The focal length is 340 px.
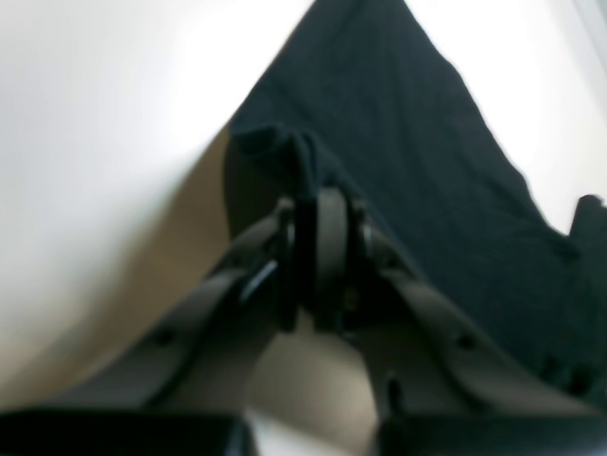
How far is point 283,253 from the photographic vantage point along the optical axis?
0.095 metres

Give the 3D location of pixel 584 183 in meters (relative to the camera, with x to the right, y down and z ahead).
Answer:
(0.350, -0.055, 0.414)

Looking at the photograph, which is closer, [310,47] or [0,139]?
[0,139]

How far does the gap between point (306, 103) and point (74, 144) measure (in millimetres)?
123

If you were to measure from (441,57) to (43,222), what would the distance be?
0.909 ft

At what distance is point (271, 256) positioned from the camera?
91mm

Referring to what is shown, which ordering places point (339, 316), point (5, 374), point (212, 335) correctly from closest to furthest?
point (212, 335), point (339, 316), point (5, 374)

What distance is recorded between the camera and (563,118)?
387 mm

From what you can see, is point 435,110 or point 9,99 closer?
point 9,99

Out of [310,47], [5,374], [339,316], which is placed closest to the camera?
[339,316]

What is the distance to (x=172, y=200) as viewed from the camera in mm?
186

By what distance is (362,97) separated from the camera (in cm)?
22.5

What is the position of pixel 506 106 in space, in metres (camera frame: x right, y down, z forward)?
(0.198, -0.119, 0.330)

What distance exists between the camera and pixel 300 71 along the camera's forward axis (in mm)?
209

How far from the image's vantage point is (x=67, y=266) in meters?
0.164

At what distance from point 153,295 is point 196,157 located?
77mm

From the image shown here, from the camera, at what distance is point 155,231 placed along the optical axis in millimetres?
182

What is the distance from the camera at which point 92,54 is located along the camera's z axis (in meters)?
0.171

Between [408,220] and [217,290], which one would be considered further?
[408,220]

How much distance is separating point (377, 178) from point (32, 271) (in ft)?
0.631

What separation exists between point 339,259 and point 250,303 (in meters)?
0.031

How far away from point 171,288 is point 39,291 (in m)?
0.056

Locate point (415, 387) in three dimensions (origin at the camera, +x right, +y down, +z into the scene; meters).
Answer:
(0.022, 0.031, 0.066)
